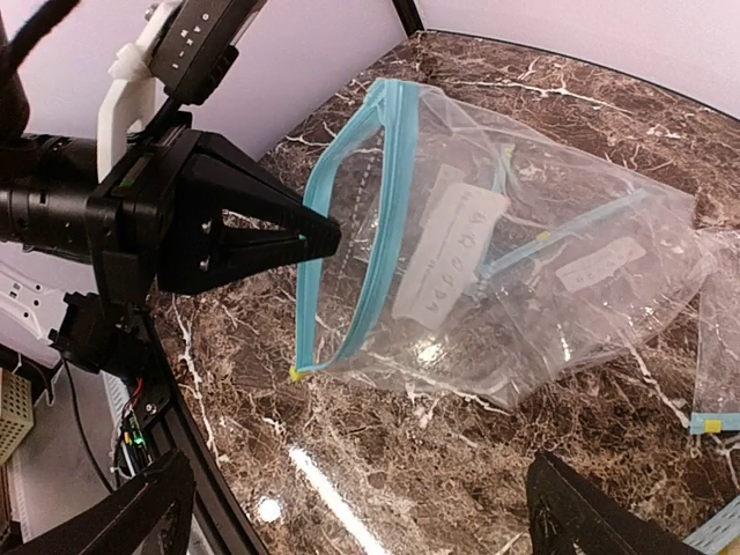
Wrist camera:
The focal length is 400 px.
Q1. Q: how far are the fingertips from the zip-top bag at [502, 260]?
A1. 29.9 centimetres

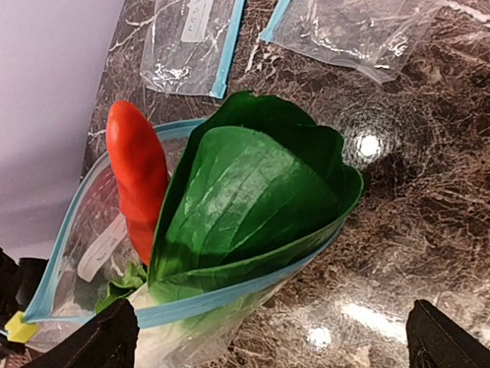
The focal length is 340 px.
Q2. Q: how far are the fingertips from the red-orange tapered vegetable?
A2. 8.2 centimetres

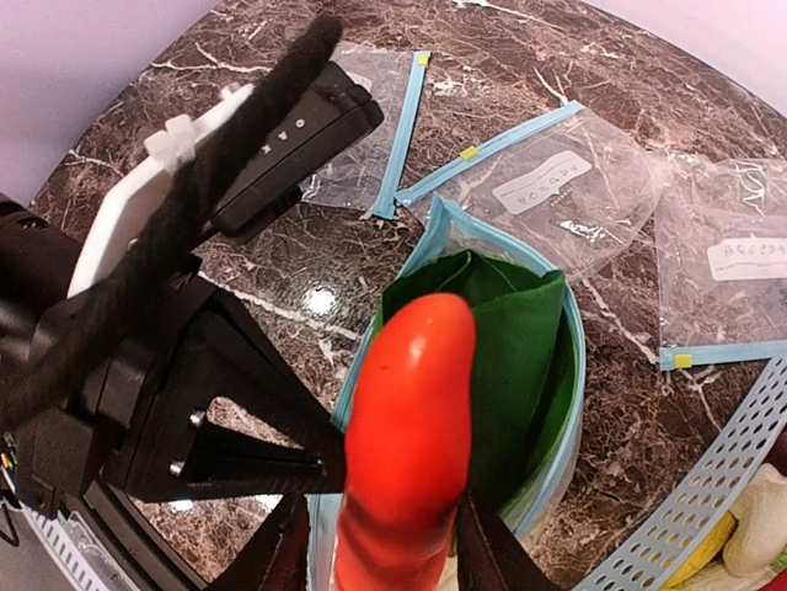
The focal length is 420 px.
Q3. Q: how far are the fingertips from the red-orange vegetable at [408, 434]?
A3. 2.6 centimetres

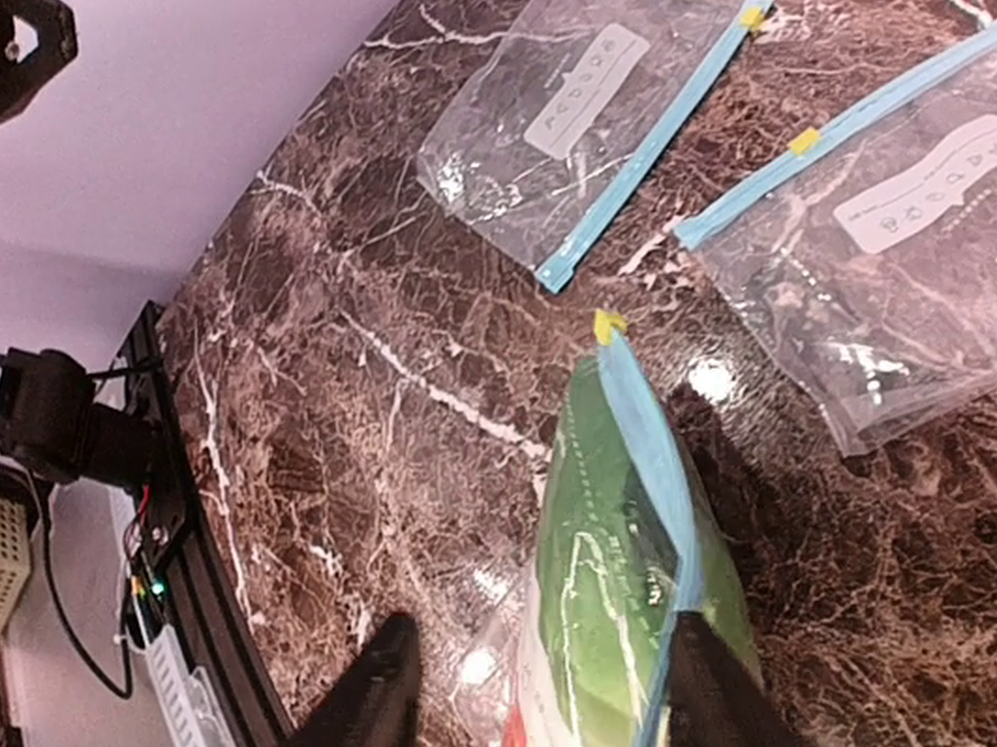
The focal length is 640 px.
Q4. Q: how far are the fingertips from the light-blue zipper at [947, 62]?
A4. 28.7 centimetres

